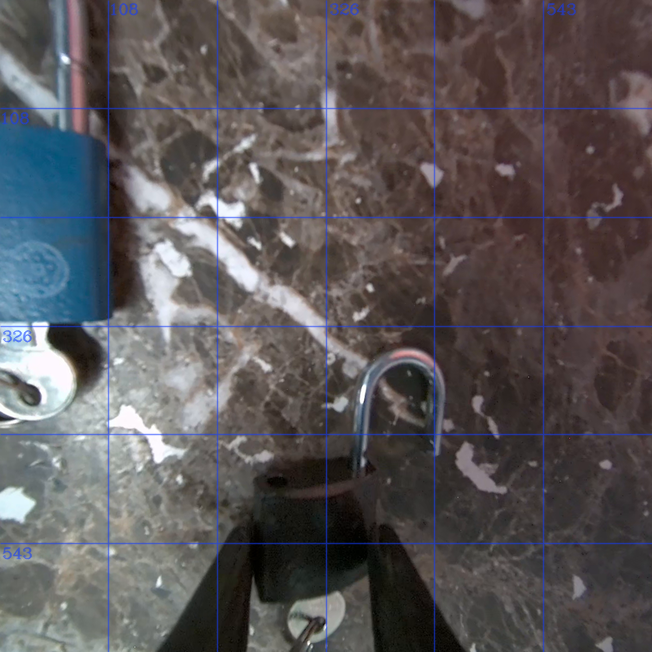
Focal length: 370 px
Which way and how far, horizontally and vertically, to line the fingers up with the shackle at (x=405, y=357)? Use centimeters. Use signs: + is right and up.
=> 2.7, 4.0
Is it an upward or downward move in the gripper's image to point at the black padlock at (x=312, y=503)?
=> up
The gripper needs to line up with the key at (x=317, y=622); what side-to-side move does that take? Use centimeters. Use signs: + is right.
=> 0.4
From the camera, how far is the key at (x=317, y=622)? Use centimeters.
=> 10.8
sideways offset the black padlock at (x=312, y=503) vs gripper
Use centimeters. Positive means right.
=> 0.2
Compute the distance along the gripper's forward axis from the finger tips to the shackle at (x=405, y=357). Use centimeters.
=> 2.2
